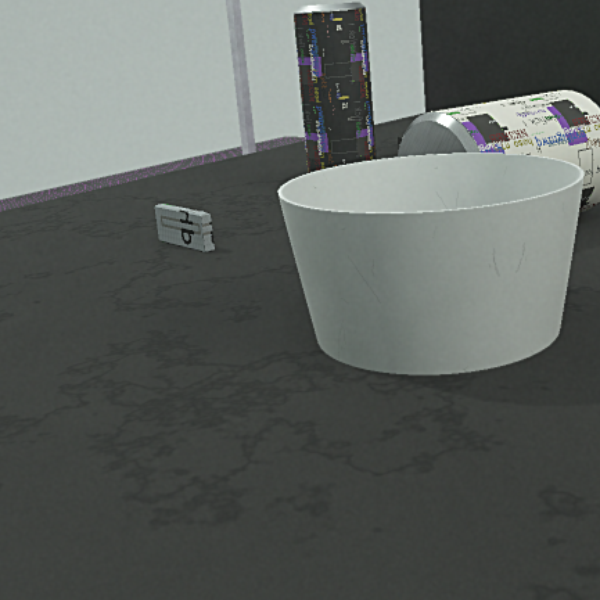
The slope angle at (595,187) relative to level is 64 deg.
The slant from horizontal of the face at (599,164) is 87 deg.
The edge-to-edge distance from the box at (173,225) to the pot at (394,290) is 143 millimeters.
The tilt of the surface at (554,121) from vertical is 43 deg.
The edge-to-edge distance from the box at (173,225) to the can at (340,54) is 150 millimeters.
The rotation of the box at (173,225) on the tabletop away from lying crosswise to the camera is 51 deg.
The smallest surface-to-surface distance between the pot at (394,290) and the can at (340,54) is 255 millimeters.
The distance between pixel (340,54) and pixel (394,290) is 372 millimeters.
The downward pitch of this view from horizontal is 17 deg.
